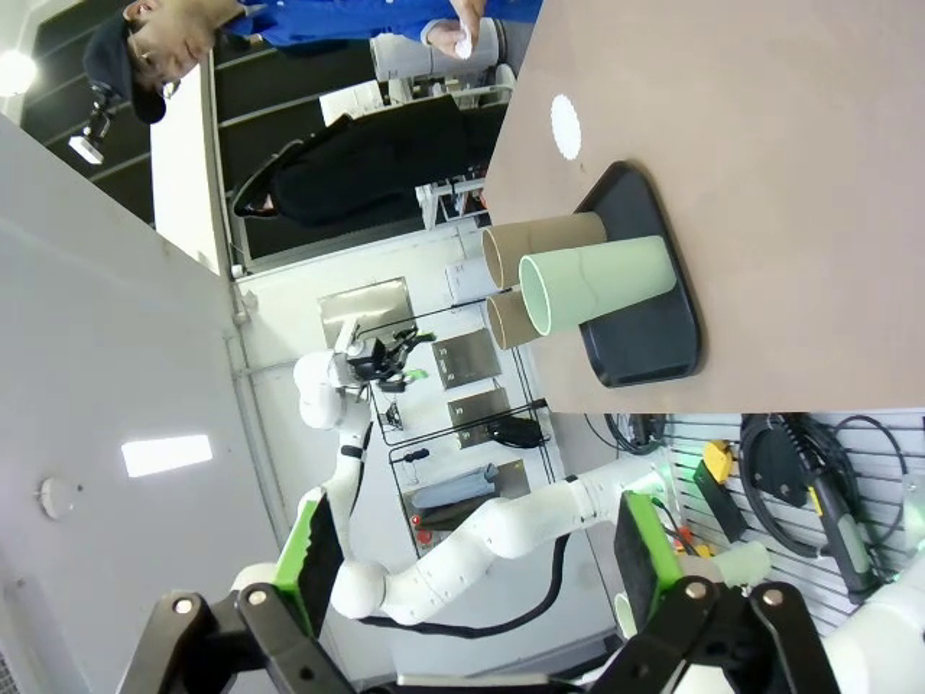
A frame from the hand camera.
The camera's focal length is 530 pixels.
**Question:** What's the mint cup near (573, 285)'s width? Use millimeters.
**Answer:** approx. 72 millimeters

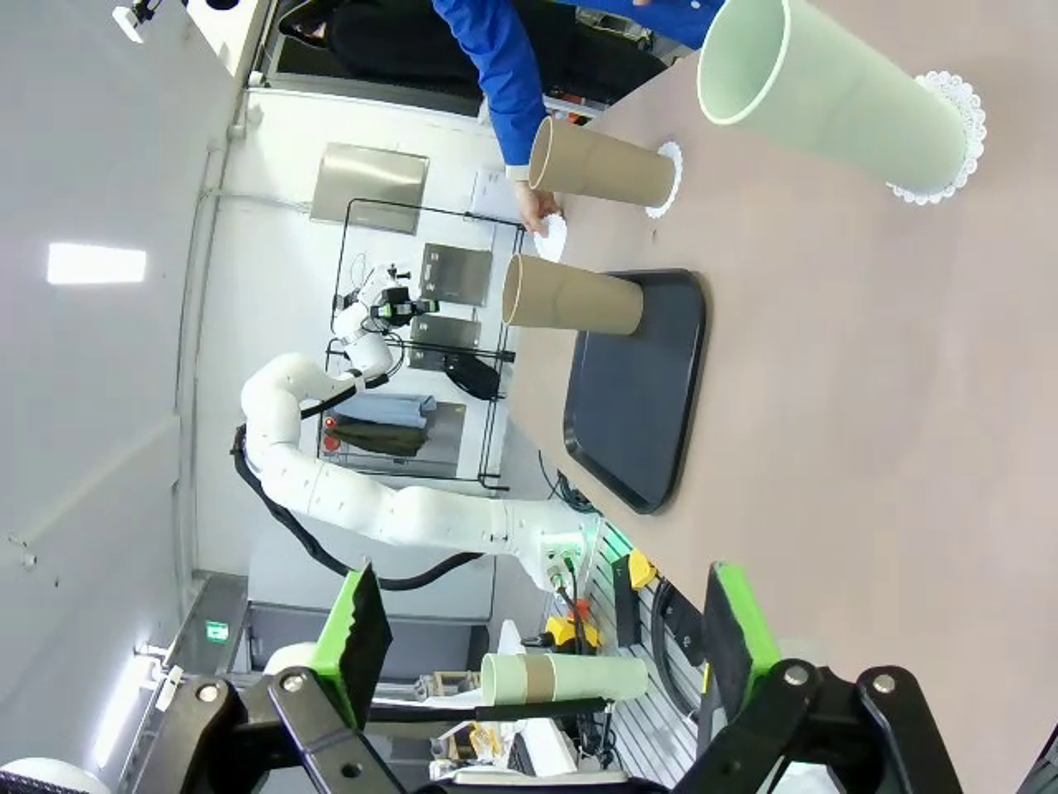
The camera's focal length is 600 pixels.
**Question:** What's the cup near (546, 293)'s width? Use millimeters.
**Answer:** approx. 69 millimeters

